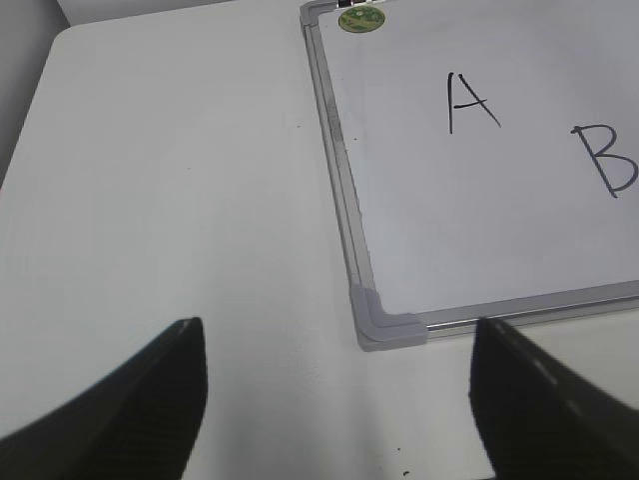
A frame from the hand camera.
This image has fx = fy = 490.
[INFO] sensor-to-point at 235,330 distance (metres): 0.376
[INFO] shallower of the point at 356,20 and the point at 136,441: point at 136,441
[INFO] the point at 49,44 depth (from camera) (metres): 0.676
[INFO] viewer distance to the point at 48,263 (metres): 0.431
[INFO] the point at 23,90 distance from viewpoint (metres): 0.609
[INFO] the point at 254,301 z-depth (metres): 0.389
